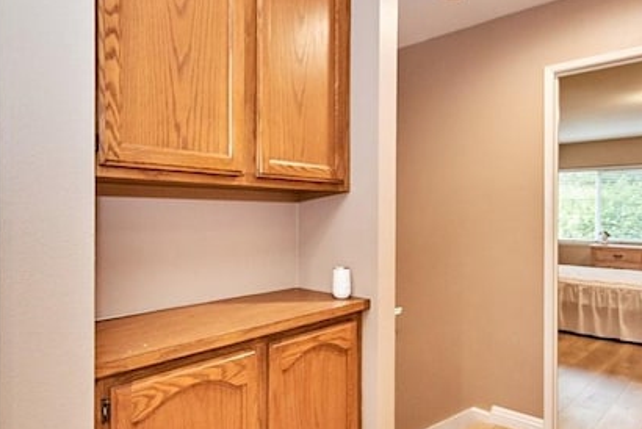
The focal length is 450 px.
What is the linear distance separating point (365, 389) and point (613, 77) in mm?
3900

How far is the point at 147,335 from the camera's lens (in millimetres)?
1262

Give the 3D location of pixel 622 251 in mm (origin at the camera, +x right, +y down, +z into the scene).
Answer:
(4166, 531, 6848)

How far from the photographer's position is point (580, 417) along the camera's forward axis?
3009 mm

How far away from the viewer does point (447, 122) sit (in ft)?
10.2

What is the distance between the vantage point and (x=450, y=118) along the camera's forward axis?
10.1 feet

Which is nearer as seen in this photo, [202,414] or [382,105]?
[202,414]

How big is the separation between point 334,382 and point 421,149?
1.96m

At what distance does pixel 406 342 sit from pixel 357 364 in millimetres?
1569

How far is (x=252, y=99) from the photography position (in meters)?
1.56

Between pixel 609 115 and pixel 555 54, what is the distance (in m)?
3.96

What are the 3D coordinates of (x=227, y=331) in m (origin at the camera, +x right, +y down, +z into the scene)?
(-0.29, 0.36, 1.33)

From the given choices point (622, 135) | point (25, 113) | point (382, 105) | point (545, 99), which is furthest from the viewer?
point (622, 135)

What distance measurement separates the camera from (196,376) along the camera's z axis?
4.07 feet

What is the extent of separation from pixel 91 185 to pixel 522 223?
2488 millimetres

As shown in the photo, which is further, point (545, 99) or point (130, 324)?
point (545, 99)

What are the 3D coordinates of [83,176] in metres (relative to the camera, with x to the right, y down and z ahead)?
(-0.52, -0.08, 0.93)

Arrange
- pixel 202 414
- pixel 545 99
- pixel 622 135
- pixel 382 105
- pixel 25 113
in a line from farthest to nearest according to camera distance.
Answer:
1. pixel 622 135
2. pixel 545 99
3. pixel 382 105
4. pixel 202 414
5. pixel 25 113

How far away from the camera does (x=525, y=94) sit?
2783 millimetres

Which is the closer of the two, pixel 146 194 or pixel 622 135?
pixel 146 194

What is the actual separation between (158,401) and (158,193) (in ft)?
2.50

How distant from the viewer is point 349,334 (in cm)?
178

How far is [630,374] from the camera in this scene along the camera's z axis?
392 centimetres
